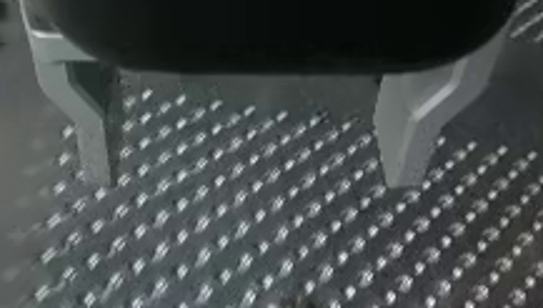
Q: Which one is closer to the lens, the spot at pixel (306,281) or the spot at pixel (401,194), in this image?
A: the spot at pixel (306,281)
B: the spot at pixel (401,194)
A: A
Q: nearer the camera? the spot at pixel (276,83) or the spot at pixel (181,261)
A: the spot at pixel (276,83)
B: the spot at pixel (181,261)
A: B
Q: which is deeper the spot at pixel (289,291) or the spot at pixel (258,151)
A: the spot at pixel (289,291)
B: the spot at pixel (258,151)
A: B
Q: At what distance from the camera does the spot at pixel (441,289) appear?
A: 248 mm
B: 385 mm
A: B
Q: Now find how far the spot at pixel (401,194) is from the spot at pixel (258,151).
A: 81 mm
B: 135 mm
C: 48 mm
D: 226 mm
A: A
